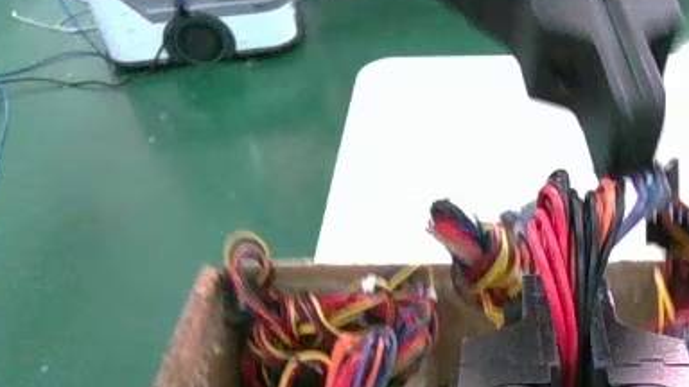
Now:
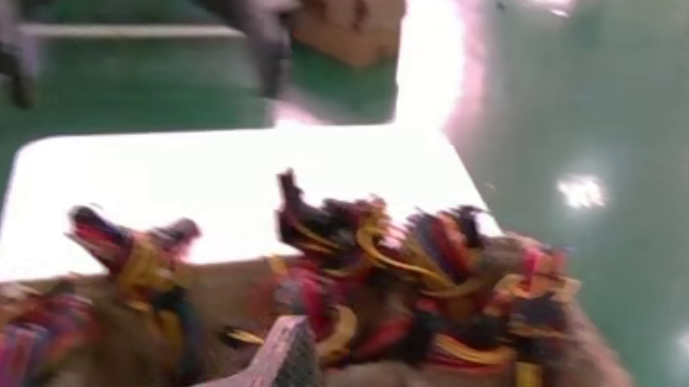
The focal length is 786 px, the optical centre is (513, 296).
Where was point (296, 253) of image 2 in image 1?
[664, 259]
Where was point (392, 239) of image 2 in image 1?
out of view
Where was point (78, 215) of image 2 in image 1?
[438, 210]
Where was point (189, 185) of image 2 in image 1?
[512, 118]
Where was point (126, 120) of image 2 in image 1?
[443, 27]
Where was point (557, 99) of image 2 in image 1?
out of view
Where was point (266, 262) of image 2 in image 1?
[630, 268]
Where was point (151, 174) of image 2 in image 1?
[477, 104]
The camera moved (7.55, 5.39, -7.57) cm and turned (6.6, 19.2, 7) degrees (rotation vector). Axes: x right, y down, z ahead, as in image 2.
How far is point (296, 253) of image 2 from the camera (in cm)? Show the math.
Same point in image 1: (664, 259)
Lens distortion: small
Corrected for the turn = (664, 259) rotated by (-6.6, -19.2, -7) degrees = (398, 348)
Shift in x = 398 − 296 = 102 px
Pixels from centre = 398 − 513 = -115 px
Depth = (focal length × move right − pixels from centre × move ahead) ÷ shift = (786 × 7.55 − (-115) × (-7.57)) ÷ 102 = (5934.3 − 870.55) ÷ 102 = 5063.75 ÷ 102 = 49.6 cm
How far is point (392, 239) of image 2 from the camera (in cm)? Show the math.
Same point in image 1: out of view, so can't triangulate
Depth ≈ 47.2 cm
